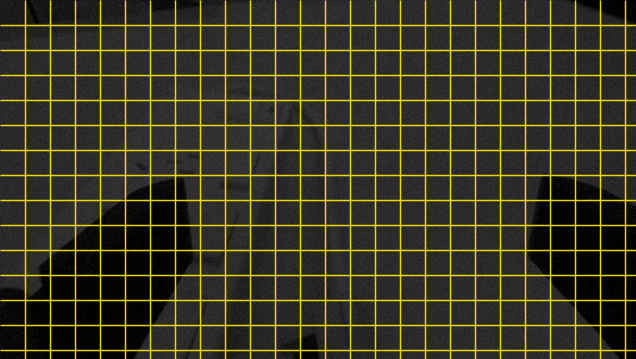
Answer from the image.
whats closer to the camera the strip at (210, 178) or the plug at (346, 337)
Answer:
The plug
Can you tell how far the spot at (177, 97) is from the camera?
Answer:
247 mm
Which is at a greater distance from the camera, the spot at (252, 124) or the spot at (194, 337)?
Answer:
The spot at (252, 124)
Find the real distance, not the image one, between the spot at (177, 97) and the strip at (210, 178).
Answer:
84 mm
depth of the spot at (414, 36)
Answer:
428 mm
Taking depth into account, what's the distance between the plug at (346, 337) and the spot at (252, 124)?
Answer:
143 mm
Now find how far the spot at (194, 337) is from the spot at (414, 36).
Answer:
396 mm
